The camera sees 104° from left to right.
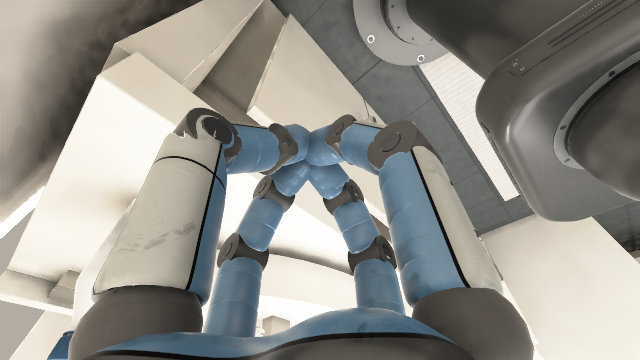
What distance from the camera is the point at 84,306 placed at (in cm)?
24.2

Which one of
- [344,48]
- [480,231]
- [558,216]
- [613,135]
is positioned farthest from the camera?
[480,231]

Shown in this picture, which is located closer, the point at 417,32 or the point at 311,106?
the point at 311,106

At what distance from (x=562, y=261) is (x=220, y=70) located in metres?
2.098

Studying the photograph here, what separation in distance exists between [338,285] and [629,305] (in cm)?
173.7

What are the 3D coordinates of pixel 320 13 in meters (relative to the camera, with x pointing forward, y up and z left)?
(0.918, 0.606, -0.002)

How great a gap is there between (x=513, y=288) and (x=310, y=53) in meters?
1.818

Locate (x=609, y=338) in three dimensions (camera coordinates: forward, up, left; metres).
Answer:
(1.220, -0.767, -1.401)

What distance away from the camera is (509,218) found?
1.747 m

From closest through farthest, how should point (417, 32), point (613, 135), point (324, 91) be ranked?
point (613, 135)
point (324, 91)
point (417, 32)

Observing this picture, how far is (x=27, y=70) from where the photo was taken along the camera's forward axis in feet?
0.975

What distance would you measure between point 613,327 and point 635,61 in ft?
5.674

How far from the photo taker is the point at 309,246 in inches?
16.77

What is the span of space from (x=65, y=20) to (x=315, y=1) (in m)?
0.797

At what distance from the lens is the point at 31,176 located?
543 millimetres

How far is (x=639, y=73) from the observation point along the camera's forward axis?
22.4 centimetres

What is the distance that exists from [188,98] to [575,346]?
1.989 metres

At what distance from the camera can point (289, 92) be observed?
49.5cm

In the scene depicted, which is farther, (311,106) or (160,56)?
(311,106)

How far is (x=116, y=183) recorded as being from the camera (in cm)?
32.3

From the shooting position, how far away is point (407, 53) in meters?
0.970

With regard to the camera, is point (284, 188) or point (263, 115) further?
point (263, 115)

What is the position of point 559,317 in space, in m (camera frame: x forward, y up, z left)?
(1.372, -0.748, -1.303)
